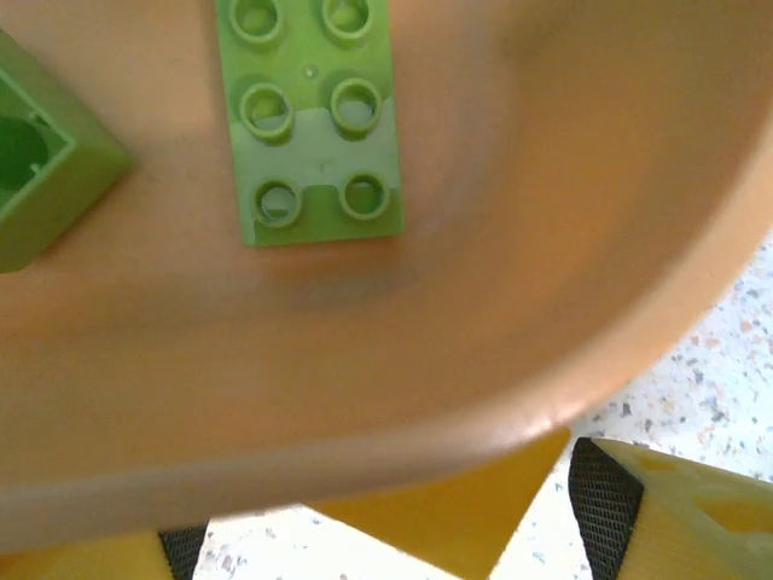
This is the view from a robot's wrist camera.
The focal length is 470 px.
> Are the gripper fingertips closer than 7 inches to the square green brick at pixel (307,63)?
Yes
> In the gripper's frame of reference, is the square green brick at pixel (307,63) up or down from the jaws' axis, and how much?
Up by 2.8 inches
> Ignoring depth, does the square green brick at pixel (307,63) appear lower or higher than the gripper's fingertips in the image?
Higher
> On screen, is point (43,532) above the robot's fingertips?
No
